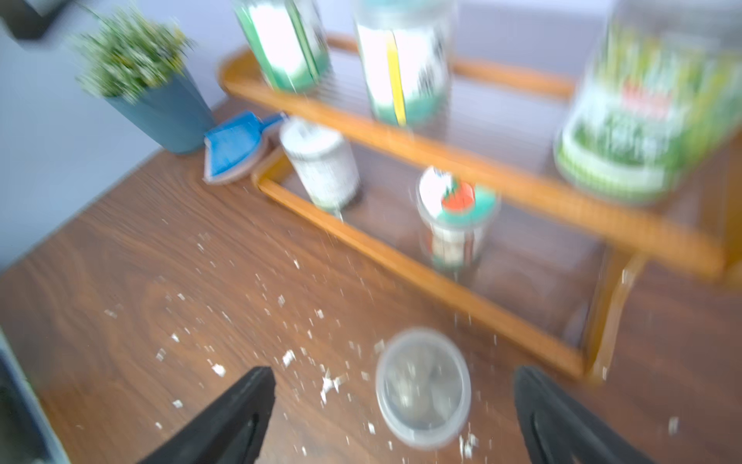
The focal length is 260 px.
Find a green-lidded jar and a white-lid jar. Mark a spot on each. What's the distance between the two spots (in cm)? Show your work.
Green-lidded jar: at (282, 24), depth ≈ 25.1 cm
White-lid jar: at (318, 149), depth ≈ 31.1 cm
Difference across the image ≈ 9.6 cm
Depth difference = 31.1 − 25.1 = 6.0 cm
Straight-line distance = √(difference across the image² + depth difference²) = √(9.6² + 6.0²) = 11.3 cm
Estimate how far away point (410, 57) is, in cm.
19.9
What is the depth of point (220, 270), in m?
0.376
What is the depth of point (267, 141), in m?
0.494
